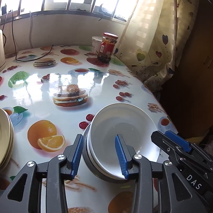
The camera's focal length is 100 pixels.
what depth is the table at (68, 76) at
Approximately 31.0 centimeters

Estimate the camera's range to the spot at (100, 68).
Approximately 39.6 centimeters

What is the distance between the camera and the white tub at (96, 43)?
Approximately 43.9 centimeters

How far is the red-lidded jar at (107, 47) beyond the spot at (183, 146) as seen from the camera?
Approximately 26.7 centimeters

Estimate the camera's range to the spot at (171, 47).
Approximately 43.1 centimeters

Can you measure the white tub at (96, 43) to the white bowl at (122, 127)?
Approximately 44.9 centimeters

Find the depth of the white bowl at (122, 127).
Approximately 15.3 centimeters

